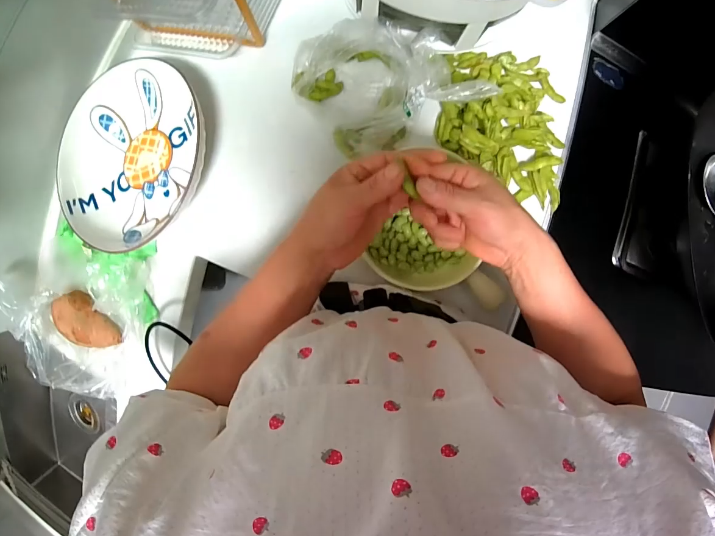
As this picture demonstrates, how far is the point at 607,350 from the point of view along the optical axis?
0.266 m

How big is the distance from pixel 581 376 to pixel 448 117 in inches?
12.47

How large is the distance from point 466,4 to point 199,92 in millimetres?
339

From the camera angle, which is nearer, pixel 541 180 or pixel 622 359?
pixel 622 359

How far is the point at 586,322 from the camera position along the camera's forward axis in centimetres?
27.6

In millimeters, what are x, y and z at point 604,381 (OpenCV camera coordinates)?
(209, 105, 264)

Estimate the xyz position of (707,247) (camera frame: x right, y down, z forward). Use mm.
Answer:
(489, -16, 356)

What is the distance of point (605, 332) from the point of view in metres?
0.272

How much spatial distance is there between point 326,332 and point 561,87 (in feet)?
1.450

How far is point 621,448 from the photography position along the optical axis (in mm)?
161

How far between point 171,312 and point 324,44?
37.3 cm

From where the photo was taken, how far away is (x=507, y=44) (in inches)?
15.92

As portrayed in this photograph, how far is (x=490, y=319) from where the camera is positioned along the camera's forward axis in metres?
0.433

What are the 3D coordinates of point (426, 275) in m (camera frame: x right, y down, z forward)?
(0.079, 0.009, 0.429)

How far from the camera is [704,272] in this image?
0.359 metres

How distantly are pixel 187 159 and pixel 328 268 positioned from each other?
252 millimetres

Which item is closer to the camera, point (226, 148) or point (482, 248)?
point (482, 248)

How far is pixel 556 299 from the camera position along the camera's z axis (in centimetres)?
28.5

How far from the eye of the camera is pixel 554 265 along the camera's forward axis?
280mm

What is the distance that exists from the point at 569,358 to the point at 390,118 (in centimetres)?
30.5

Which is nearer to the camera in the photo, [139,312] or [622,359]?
[622,359]
